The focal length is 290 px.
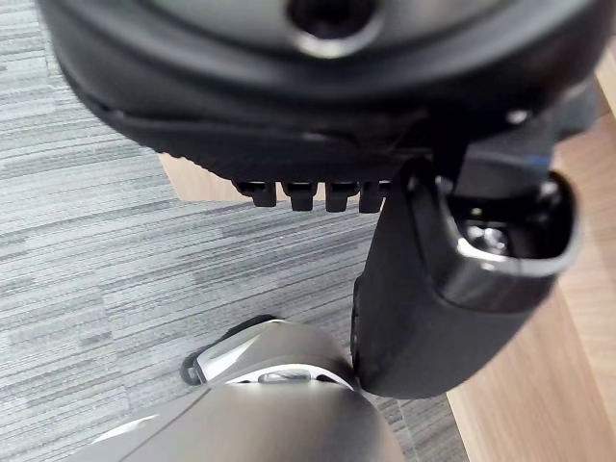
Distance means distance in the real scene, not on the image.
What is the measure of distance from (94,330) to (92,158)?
1.048 ft

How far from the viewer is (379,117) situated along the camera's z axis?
1.83 inches

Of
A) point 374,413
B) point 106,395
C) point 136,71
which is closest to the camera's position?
point 136,71

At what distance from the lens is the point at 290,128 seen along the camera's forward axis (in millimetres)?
50

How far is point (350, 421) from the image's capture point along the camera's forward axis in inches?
3.11

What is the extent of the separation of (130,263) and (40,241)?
149 millimetres

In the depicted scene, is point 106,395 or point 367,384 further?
point 106,395

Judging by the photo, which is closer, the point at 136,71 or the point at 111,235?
the point at 136,71

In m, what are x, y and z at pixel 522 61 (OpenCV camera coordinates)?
(0.028, -0.025, 0.039)

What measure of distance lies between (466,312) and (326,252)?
1.892ft

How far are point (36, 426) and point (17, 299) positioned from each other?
0.210m

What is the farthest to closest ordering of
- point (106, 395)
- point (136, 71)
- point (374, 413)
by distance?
point (106, 395)
point (374, 413)
point (136, 71)

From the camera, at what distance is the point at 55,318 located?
480 mm

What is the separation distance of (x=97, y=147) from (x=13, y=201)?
0.548 feet

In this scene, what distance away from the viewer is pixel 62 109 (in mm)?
541

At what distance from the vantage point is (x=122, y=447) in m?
0.075

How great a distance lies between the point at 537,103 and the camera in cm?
4.3

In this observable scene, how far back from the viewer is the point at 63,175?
52.2 cm

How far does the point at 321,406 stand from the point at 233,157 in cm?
7.2

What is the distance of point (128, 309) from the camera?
51.0 cm

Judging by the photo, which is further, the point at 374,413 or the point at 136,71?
the point at 374,413

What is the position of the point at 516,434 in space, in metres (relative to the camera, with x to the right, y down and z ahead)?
(0.424, 0.408, 0.611)

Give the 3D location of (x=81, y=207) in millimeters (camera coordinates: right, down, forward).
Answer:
(-436, -71, 519)
